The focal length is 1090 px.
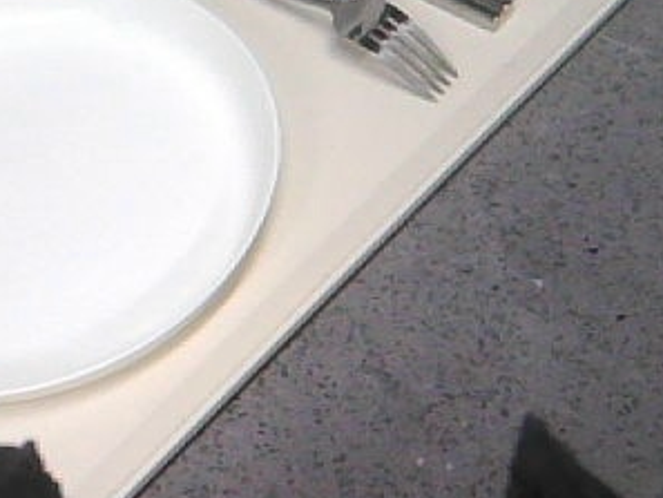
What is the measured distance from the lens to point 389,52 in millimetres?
406

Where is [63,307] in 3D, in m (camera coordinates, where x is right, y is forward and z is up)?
(-0.086, 0.348, -0.019)

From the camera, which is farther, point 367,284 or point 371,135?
point 371,135

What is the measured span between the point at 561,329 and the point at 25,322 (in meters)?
0.17

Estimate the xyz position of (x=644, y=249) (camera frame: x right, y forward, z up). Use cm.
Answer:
(10.2, 36.3, 0.0)

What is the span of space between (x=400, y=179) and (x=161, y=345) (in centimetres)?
10.1

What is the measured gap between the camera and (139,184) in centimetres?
37.6

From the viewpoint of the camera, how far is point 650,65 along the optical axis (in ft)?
1.34

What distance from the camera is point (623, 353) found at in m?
0.34

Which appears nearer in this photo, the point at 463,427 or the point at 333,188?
the point at 463,427

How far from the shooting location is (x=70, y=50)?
41.2 cm

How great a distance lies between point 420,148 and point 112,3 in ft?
0.43

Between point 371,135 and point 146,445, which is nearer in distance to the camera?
point 146,445

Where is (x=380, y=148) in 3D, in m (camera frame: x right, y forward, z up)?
(0.017, 0.387, 0.035)

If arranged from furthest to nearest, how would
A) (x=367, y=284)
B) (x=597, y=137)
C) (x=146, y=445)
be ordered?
(x=597, y=137)
(x=367, y=284)
(x=146, y=445)

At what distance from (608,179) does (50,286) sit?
0.19 meters

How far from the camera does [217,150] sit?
0.38m

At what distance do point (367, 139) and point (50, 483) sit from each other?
0.28 m

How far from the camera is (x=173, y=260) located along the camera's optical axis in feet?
1.17

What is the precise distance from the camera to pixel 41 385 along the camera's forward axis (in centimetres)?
32.3

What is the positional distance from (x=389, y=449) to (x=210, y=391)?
57 millimetres

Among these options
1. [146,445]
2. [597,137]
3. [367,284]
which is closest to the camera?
[146,445]

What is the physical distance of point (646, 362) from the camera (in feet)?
1.11
